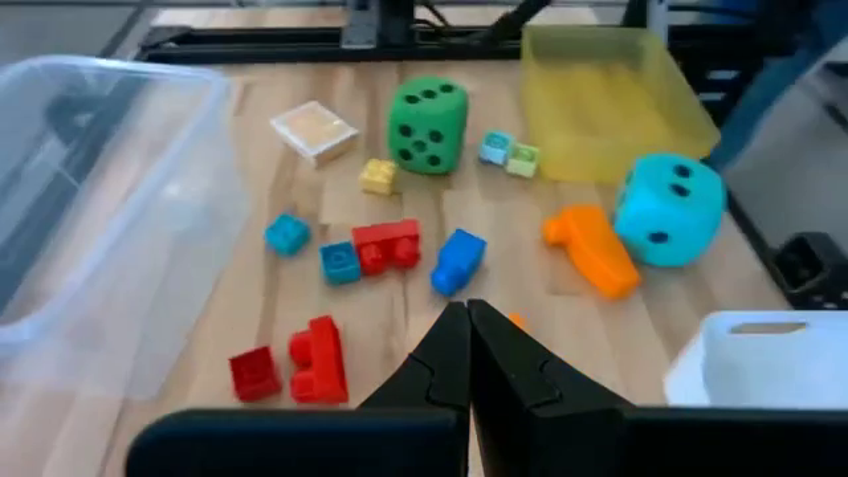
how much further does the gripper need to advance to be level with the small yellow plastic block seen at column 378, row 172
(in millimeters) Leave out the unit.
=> 372
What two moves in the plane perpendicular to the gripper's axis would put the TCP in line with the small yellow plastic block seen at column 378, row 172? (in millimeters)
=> left 66; down 34
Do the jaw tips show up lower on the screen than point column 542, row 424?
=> nope
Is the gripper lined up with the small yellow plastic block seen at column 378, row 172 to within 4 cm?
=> nope
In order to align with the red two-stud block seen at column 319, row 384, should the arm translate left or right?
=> left
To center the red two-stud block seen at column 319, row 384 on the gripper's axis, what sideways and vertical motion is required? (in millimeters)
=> left 90; down 151
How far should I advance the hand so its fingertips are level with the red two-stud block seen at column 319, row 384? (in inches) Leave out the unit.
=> 6.5
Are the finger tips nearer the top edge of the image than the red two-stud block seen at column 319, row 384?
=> yep
